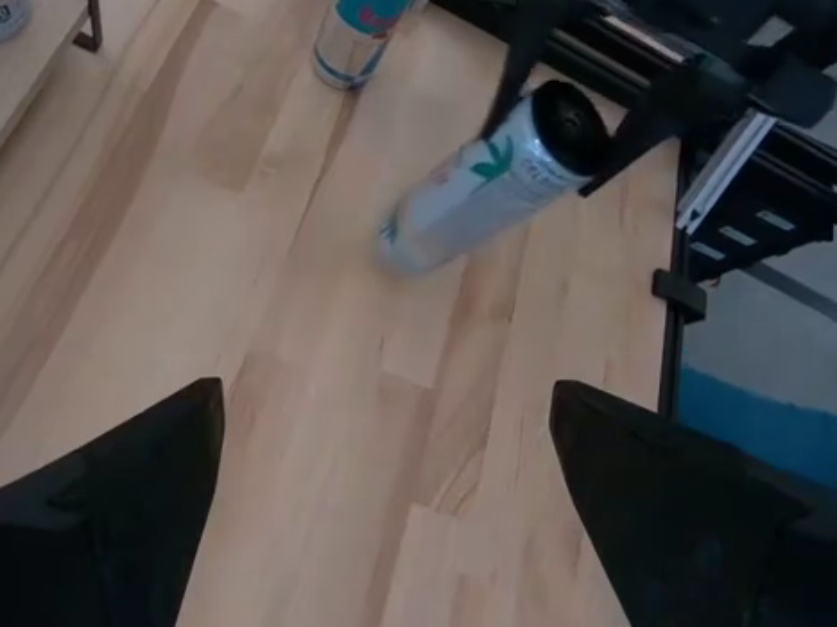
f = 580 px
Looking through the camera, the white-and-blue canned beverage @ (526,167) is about 11.7 inches away.
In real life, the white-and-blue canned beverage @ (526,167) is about 6.6 inches long.
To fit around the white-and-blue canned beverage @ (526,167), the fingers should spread 2.1 inches.
